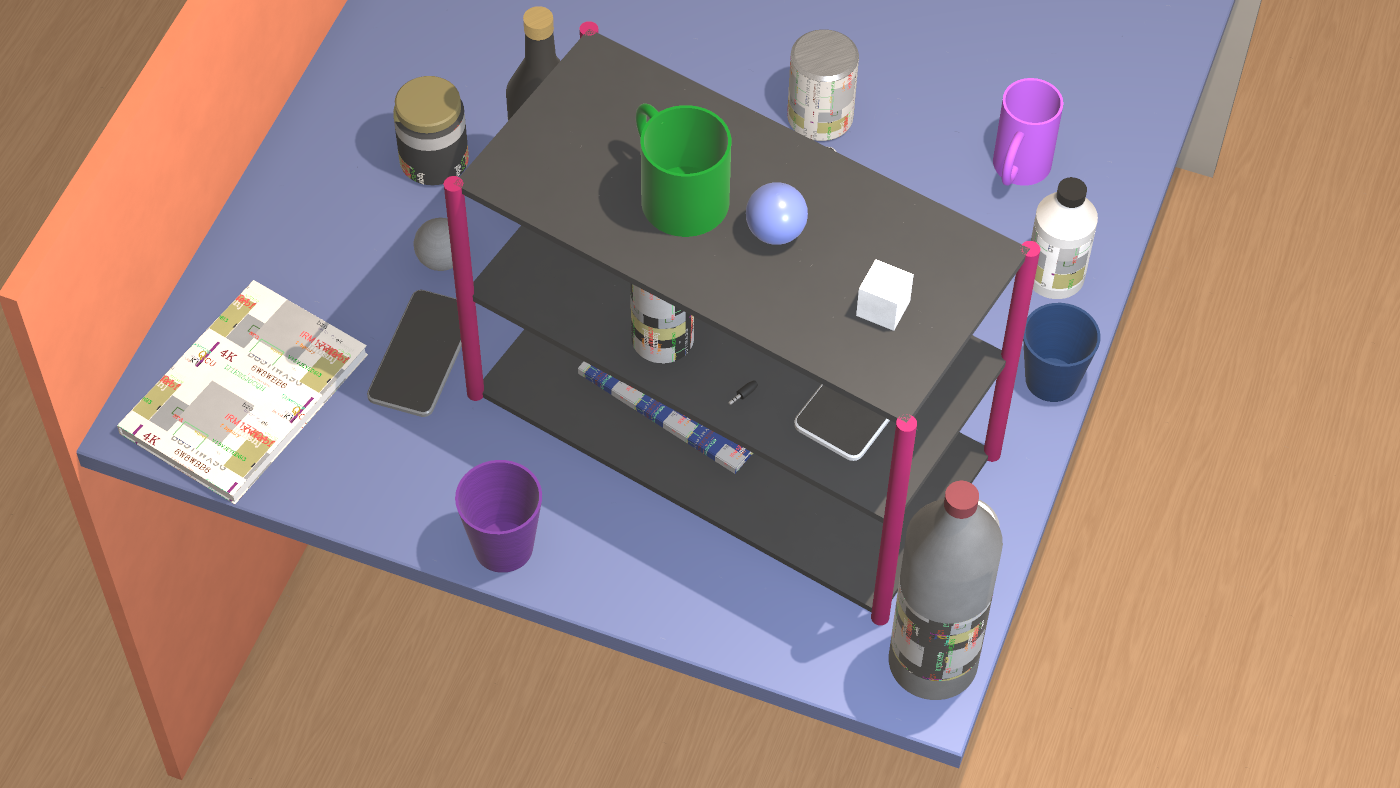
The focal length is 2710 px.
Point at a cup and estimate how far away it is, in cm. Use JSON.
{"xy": [1058, 349], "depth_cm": 284.1}
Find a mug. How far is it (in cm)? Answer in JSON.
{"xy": [1027, 131], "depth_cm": 290.5}
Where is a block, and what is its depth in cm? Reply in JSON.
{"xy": [884, 294], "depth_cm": 241.2}
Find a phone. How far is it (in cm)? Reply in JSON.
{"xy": [419, 355], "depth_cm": 284.0}
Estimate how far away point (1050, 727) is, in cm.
346.3
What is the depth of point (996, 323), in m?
2.880
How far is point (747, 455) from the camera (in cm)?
277.1
